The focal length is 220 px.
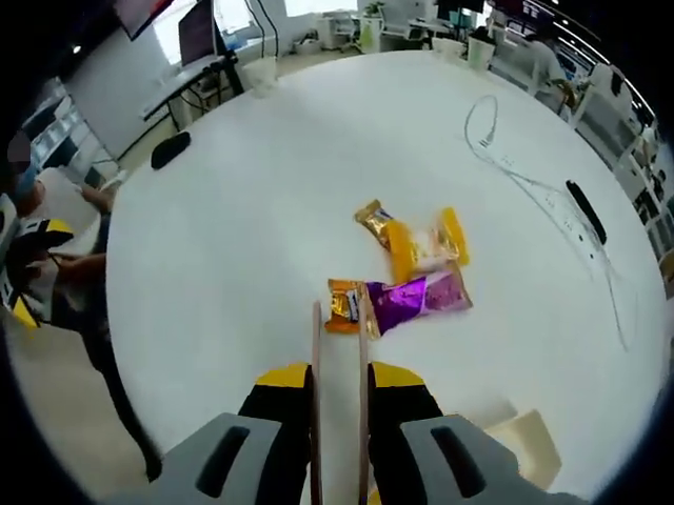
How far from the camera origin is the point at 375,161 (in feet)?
0.762

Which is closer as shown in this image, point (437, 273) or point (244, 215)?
point (437, 273)

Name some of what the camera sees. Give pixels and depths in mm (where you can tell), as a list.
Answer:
- white table (232, 210): 224 mm
- purple-and-orange snack packet (398, 302): 153 mm
- container (527, 442)

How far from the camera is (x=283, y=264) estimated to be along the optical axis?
0.626 ft

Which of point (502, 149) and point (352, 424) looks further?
point (502, 149)

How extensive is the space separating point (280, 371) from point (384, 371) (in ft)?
0.160

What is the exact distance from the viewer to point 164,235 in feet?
0.740

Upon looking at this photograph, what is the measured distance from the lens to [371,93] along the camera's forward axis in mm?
313

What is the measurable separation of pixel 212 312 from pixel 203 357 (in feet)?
0.141

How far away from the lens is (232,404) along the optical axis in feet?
0.468

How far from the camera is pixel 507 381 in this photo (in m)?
0.128

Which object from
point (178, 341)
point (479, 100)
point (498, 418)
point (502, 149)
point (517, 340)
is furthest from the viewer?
point (479, 100)

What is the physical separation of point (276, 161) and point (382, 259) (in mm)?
180

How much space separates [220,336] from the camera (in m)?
0.168

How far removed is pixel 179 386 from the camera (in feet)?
0.489

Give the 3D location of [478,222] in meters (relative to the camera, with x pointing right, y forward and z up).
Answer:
(0.138, 0.190, 0.038)

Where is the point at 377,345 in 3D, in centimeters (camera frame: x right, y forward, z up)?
(2.8, 15.6, -6.4)

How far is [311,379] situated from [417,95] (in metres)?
0.443
